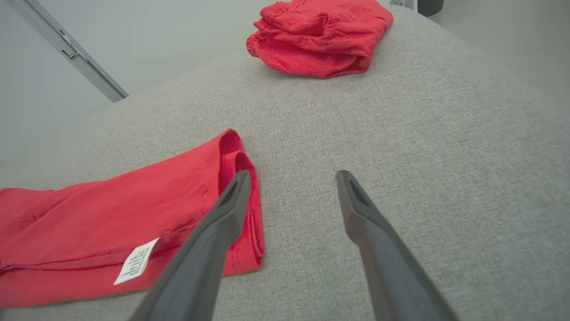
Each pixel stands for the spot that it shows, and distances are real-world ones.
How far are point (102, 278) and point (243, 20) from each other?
680 millimetres

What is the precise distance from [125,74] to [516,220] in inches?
36.52

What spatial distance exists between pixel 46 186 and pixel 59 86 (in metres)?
0.609

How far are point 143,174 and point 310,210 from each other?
16.4cm

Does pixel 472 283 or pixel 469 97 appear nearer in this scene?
pixel 472 283

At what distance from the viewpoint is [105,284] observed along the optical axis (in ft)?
0.573

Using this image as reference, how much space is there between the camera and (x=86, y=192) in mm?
213

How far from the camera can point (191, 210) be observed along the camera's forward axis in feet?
0.508

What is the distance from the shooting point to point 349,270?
0.142 metres

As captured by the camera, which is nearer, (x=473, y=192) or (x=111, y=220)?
(x=473, y=192)

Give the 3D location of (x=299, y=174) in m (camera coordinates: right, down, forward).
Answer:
(0.013, 0.013, 0.185)

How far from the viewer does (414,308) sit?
53 millimetres

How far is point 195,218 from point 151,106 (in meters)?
0.268

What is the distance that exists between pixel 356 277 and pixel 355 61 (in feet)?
0.673

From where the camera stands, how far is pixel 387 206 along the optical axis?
153 mm

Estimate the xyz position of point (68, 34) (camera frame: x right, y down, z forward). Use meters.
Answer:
(-0.616, -0.353, 0.590)

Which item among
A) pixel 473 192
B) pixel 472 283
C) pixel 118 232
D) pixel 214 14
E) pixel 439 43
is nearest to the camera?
pixel 472 283

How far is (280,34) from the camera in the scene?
25.4 cm

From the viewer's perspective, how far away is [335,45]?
0.719ft

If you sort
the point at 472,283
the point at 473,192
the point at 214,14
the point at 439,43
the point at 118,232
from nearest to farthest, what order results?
the point at 472,283
the point at 473,192
the point at 118,232
the point at 439,43
the point at 214,14

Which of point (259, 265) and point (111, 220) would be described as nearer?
point (259, 265)

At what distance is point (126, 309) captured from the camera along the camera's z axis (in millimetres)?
173

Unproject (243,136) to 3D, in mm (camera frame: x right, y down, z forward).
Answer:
(-43, -24, 228)
